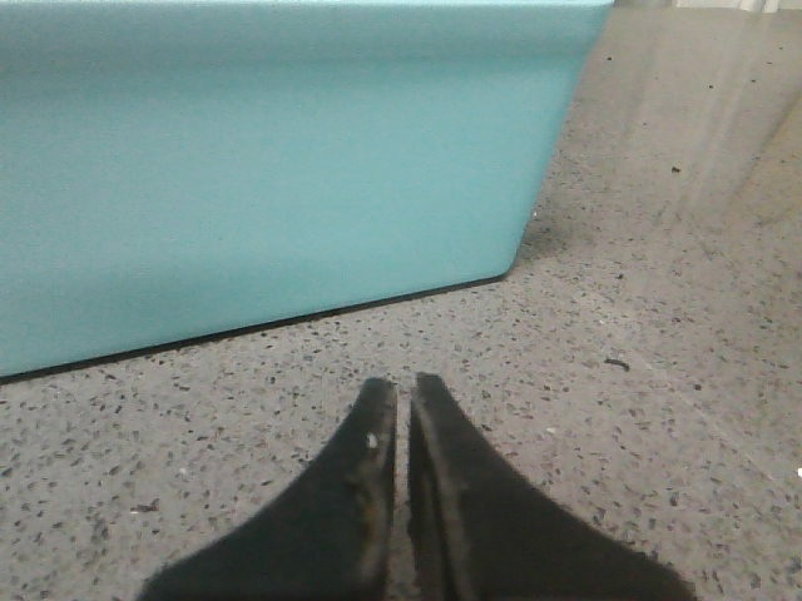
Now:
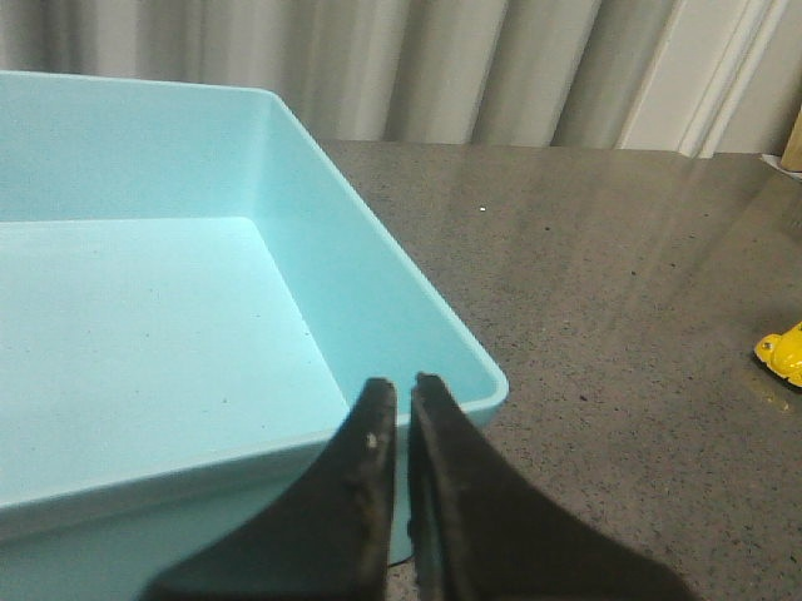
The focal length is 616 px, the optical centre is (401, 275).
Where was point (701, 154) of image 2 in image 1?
[764, 9]
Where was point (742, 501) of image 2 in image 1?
out of view
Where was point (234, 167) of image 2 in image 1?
out of view
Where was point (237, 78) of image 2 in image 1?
out of view
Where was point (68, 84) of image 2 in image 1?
out of view
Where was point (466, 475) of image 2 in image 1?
on the gripper
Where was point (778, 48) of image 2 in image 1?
out of view
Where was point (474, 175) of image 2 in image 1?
hidden
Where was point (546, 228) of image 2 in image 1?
[609, 56]
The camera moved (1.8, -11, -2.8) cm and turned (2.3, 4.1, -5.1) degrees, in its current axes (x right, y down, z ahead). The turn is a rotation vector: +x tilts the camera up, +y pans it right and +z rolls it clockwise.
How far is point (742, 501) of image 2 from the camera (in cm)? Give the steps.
Match in image 1: out of view, so can't triangulate
Depth by eye: about 34.9 cm
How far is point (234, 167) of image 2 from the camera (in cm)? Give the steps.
Match in image 1: out of view, so can't triangulate
Depth by eye: about 43.8 cm
